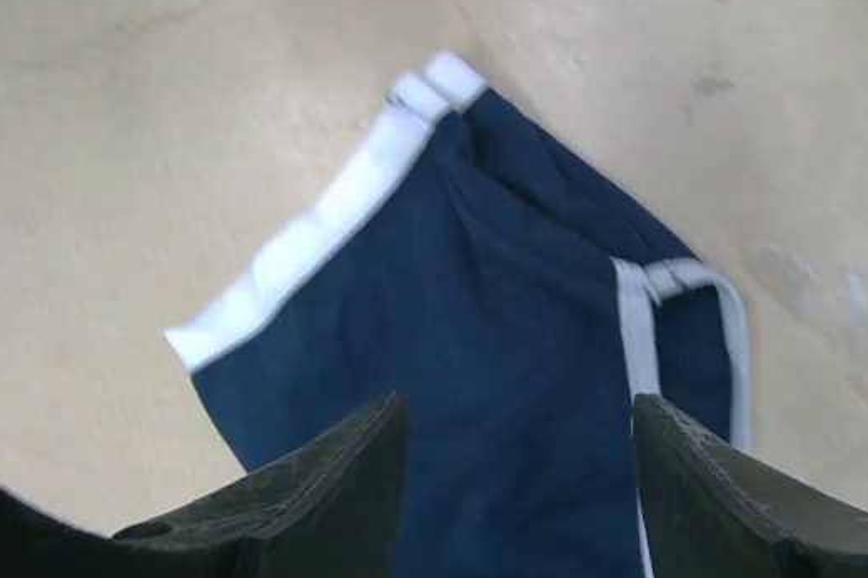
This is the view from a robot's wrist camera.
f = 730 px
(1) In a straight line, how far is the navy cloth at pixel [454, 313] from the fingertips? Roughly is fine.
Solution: about 9 centimetres
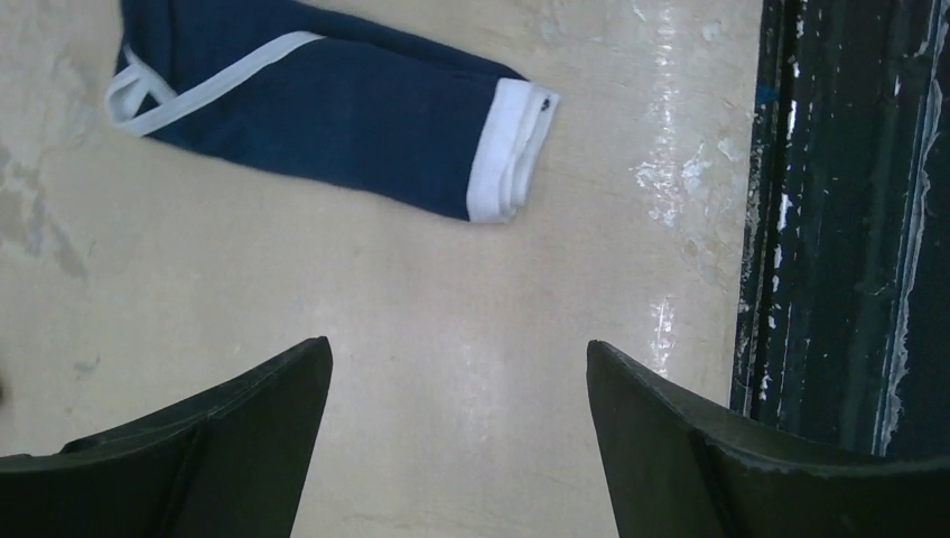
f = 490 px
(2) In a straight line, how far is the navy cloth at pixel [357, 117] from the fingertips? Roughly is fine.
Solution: about 13 centimetres
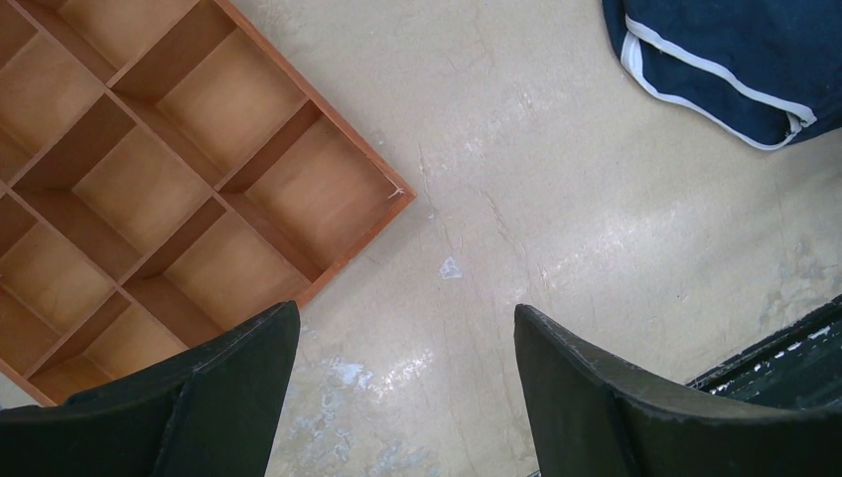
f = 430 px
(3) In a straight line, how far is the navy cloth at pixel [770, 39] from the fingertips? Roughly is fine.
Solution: about 35 centimetres
